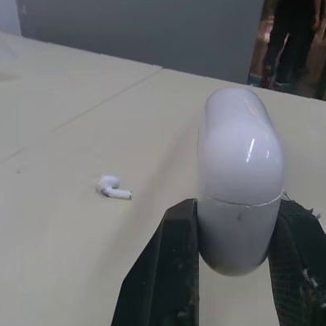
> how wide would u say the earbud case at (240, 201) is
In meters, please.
approx. 0.02 meters
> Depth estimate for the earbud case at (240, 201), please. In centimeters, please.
approx. 7 centimeters
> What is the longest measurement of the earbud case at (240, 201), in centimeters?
approx. 5 centimeters
